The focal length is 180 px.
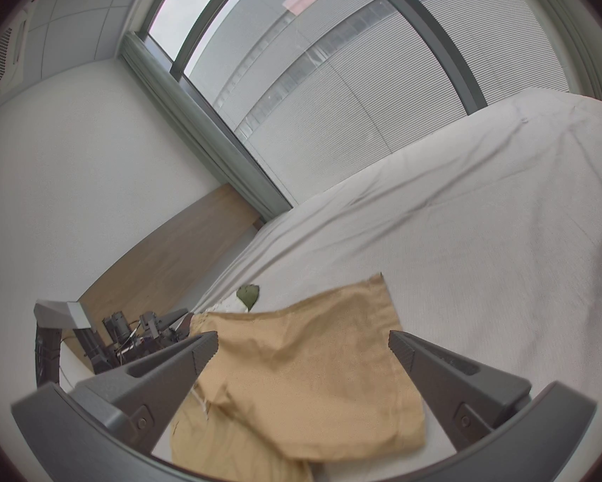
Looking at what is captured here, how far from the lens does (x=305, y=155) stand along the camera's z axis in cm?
115.3

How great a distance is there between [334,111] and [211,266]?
3.916 feet

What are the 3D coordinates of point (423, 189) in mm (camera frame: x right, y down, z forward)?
(290, -122, 376)

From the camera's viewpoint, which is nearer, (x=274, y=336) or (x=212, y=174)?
(x=274, y=336)

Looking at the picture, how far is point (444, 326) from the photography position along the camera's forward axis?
15.0 centimetres

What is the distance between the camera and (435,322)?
0.530ft

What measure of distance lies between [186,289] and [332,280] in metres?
0.94

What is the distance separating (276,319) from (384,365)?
25.2cm

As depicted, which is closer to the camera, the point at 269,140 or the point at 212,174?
the point at 269,140

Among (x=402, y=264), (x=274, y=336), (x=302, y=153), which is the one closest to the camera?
(x=402, y=264)

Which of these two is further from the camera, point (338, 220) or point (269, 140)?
point (269, 140)

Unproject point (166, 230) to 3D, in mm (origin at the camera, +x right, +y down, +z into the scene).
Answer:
(-815, -67, 954)

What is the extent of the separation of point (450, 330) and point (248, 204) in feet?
4.86

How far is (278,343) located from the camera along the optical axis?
279 millimetres

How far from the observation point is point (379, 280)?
26.3cm

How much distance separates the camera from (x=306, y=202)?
45.44 inches

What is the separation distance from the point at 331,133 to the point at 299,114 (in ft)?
0.79

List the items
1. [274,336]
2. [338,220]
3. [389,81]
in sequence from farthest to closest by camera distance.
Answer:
1. [389,81]
2. [338,220]
3. [274,336]

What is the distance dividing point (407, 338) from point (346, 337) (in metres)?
0.17

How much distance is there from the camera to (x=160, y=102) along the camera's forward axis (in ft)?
3.46

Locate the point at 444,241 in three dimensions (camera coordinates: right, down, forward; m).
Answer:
(0.217, 0.000, 0.234)

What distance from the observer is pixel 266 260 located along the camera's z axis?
2.361ft

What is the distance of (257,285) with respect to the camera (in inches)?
21.37
